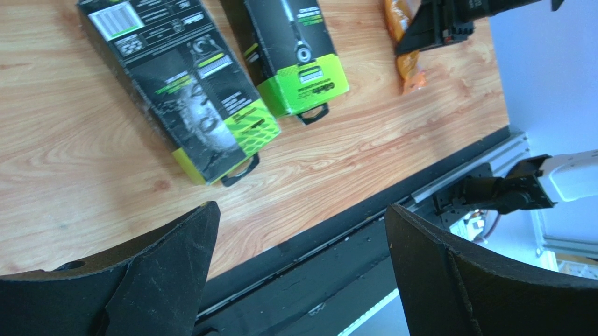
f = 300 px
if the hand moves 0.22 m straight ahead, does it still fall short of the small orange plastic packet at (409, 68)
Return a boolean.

True

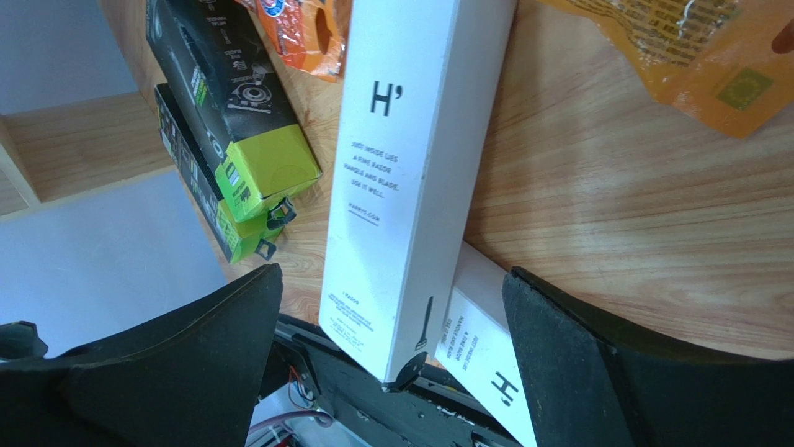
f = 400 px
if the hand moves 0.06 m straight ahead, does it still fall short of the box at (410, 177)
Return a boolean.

False

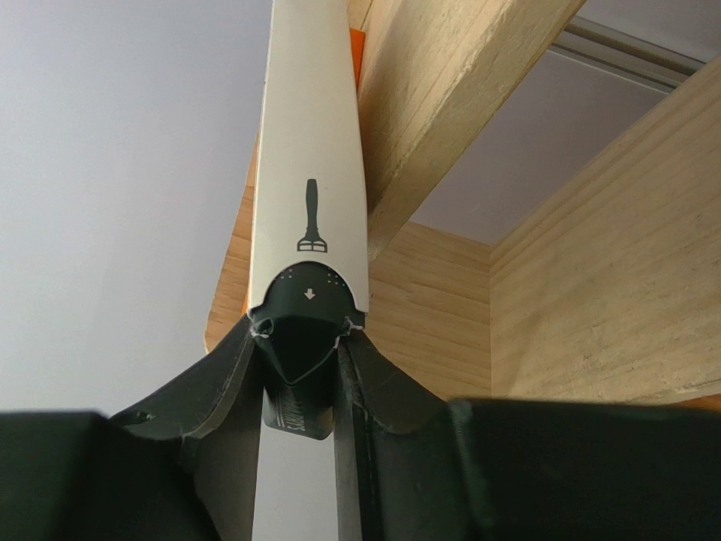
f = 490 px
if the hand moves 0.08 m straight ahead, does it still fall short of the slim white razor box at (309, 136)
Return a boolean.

False

